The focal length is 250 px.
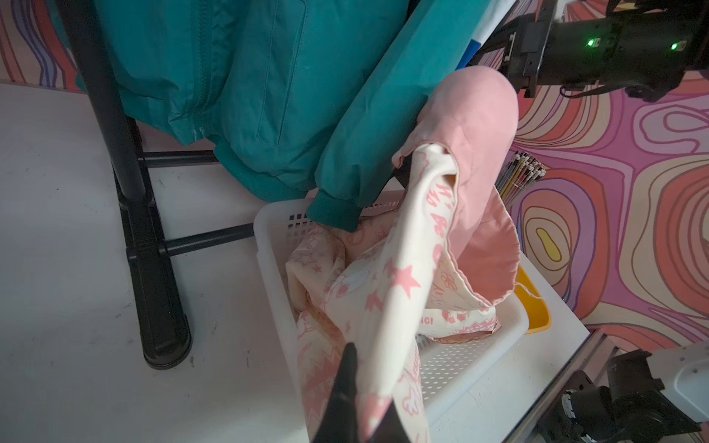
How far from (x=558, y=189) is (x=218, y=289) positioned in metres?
0.809

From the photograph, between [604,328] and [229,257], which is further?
[604,328]

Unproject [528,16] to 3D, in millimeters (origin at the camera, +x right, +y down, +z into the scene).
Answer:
(181, -197, 259)

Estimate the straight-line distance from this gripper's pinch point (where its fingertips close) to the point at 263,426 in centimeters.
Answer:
24.1

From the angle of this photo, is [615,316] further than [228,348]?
Yes

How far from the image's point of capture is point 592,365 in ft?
1.692

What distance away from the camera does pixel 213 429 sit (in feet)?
0.790

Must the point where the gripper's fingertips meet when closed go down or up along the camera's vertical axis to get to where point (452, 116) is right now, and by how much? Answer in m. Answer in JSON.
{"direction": "up", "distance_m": 0.106}

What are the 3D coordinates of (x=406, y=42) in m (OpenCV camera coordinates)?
(0.036, -0.117, 0.176)

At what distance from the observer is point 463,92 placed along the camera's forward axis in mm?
151

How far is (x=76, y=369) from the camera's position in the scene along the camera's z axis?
0.229 metres

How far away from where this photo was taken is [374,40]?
20.7 cm

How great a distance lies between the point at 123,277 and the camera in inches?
11.31

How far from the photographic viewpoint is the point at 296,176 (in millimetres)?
287

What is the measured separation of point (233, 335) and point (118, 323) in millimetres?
113

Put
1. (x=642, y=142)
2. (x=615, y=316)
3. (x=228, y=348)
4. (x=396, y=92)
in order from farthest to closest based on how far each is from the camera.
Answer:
(x=615, y=316) → (x=642, y=142) → (x=228, y=348) → (x=396, y=92)

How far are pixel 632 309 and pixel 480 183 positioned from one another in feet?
2.365

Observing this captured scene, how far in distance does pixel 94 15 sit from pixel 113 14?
0.013 m

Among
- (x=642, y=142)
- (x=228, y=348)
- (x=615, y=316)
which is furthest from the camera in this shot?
(x=615, y=316)

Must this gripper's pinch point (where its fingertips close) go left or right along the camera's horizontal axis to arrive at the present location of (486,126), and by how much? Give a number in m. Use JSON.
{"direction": "right", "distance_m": 0.079}

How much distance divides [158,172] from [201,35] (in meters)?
0.258

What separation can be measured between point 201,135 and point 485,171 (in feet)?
1.013

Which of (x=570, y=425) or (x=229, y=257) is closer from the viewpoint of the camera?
(x=229, y=257)

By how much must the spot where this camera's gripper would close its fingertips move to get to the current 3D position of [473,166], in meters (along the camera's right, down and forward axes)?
(0.072, -0.080, 0.056)

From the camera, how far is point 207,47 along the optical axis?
227 millimetres

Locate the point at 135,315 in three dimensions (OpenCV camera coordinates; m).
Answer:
(-0.240, 0.100, 0.270)

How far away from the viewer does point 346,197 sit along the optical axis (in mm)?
238
